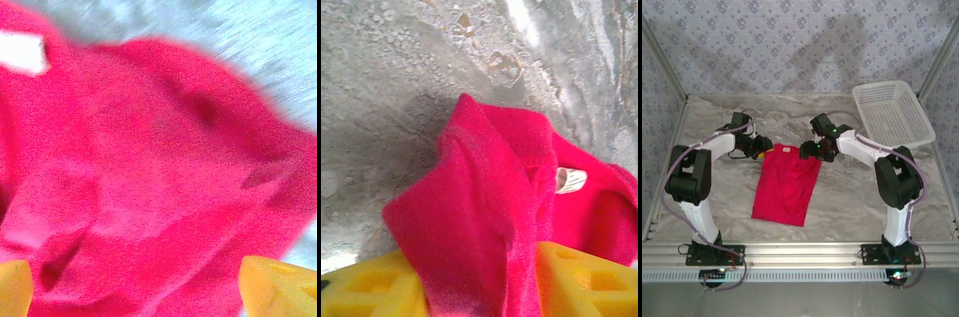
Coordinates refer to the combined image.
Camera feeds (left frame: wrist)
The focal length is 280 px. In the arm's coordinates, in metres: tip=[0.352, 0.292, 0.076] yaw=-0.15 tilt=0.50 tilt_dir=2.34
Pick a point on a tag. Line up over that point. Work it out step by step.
Tag: at (19, 51)
Where the gripper would land: (170, 228)
Offset right in the image ≈ -0.084 m
Offset up in the image ≈ 0.089 m
Image right, in the arm's axes = (cos(yaw), sin(yaw)) = (cos(-0.15), sin(-0.15)) = (0.989, -0.149)
Image up, in the arm's axes = (-sin(yaw), cos(yaw)) = (0.149, 0.989)
Move = offset right × image right + offset up × image up = -0.084 × (0.989, -0.149) + 0.089 × (0.149, 0.989) = (-0.070, 0.101) m
Goal = tip + move = (0.352, 0.292) + (-0.070, 0.101) = (0.282, 0.393) m
Length of the move = √((-0.070)² + 0.101²) = 0.123 m
Lined up before the move (within 0.02 m)? 0.123 ≥ 0.02, so no
